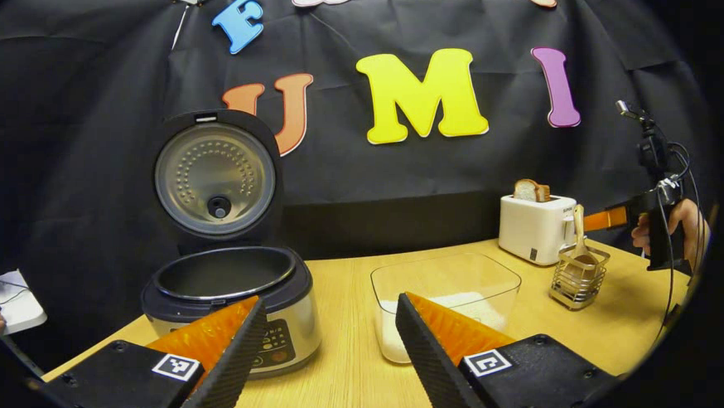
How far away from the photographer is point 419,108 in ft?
2.11

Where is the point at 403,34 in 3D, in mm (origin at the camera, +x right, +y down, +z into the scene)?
(137, -556, 612)

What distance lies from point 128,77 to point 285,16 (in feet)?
2.12

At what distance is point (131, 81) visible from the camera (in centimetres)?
57.5

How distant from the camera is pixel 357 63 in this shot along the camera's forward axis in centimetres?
65.2

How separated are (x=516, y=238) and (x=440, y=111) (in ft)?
1.36

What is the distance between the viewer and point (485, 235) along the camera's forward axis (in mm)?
722

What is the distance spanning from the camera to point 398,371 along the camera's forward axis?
258mm

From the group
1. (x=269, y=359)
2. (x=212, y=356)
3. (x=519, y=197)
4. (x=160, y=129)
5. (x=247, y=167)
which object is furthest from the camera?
(x=519, y=197)

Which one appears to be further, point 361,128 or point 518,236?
point 361,128

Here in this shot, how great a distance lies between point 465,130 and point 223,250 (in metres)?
0.64

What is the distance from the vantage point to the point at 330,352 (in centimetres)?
31.0

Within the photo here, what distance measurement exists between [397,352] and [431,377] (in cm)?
22.4

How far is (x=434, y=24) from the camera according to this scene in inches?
23.23

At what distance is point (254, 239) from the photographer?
15.86 inches

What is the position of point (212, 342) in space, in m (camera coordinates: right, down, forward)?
(-0.062, 0.069, 0.085)

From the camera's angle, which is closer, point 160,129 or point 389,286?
point 160,129
